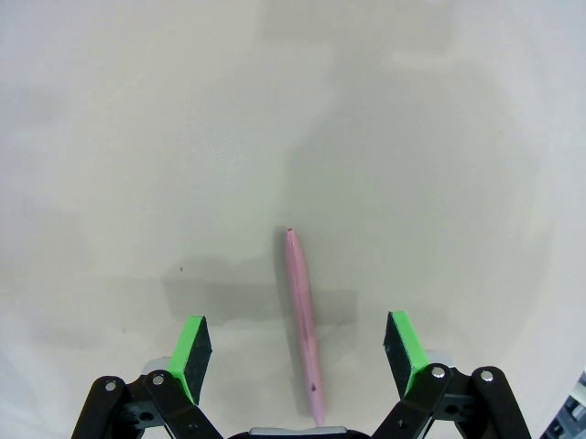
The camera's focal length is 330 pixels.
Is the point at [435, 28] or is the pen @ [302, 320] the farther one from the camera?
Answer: pen @ [302, 320]
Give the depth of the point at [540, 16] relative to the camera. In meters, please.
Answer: 0.103
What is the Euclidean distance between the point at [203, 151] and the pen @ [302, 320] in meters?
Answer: 0.094
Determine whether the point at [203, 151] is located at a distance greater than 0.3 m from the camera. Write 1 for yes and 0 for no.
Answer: 0
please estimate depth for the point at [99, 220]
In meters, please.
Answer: 0.143
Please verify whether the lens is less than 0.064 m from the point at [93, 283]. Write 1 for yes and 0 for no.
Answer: 0
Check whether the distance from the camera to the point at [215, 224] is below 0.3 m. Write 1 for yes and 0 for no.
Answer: 1
